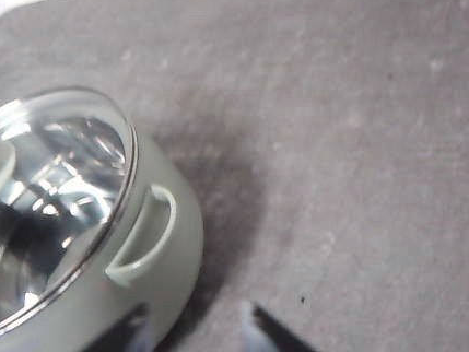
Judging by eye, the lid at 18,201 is 480 mm from the camera.
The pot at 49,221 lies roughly 401 mm from the fingertips.
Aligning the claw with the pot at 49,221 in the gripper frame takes 151 mm to the left and 112 mm down.
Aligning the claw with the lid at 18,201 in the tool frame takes 174 mm to the left and 85 mm down.
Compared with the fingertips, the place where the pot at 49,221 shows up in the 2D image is higher.
